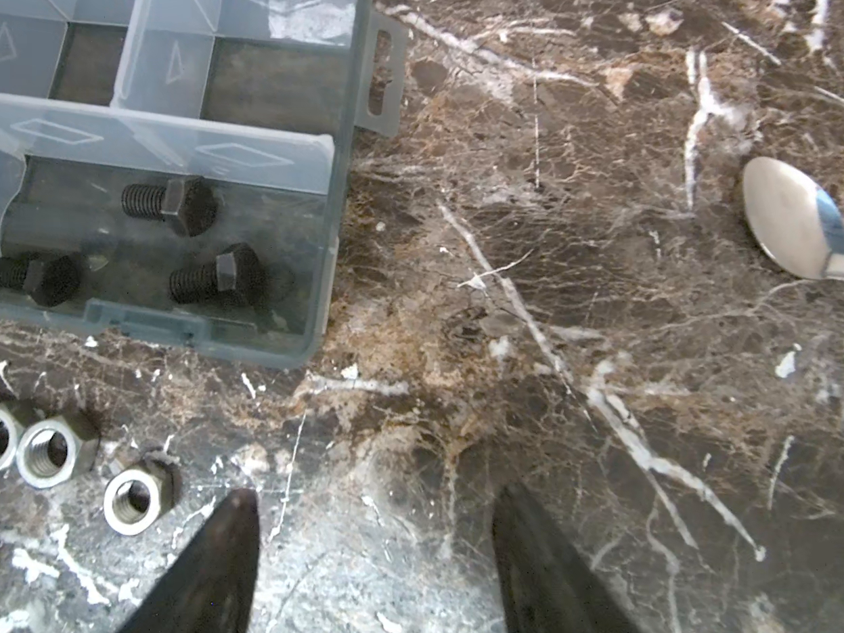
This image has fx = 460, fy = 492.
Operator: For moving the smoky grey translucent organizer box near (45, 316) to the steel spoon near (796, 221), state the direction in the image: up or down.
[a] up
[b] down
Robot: [a]
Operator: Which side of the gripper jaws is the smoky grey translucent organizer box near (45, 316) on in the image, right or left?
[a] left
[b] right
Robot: [a]
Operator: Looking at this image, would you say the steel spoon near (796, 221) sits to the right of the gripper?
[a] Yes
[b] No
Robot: [a]
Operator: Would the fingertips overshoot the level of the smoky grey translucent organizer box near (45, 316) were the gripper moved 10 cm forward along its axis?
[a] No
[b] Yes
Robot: [b]
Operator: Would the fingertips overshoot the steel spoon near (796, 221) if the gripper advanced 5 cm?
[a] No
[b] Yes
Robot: [a]
